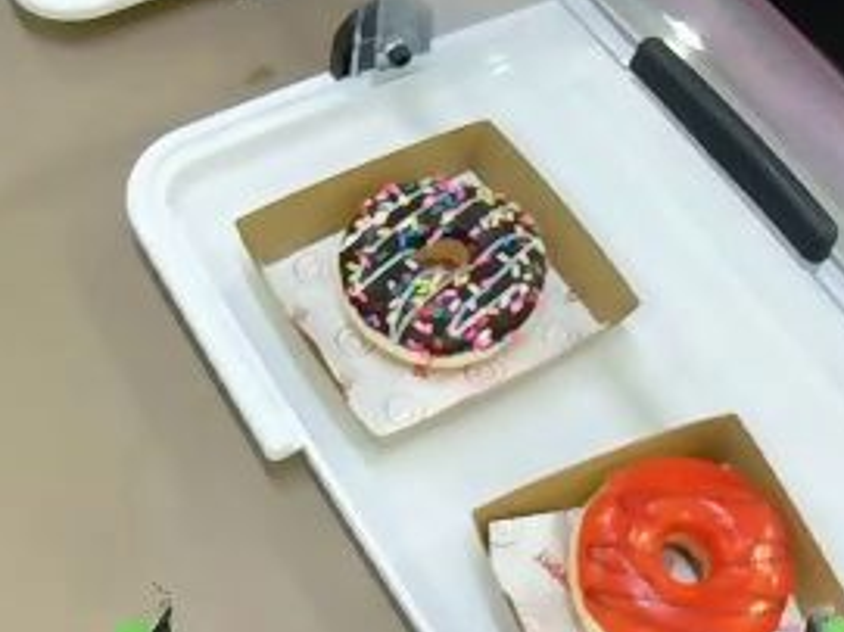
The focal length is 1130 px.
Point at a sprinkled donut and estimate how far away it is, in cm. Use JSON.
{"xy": [440, 253], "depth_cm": 51.1}
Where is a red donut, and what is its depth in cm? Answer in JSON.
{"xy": [683, 574], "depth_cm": 45.5}
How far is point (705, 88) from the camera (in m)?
0.347
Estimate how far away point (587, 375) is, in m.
0.515
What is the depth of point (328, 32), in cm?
62.2
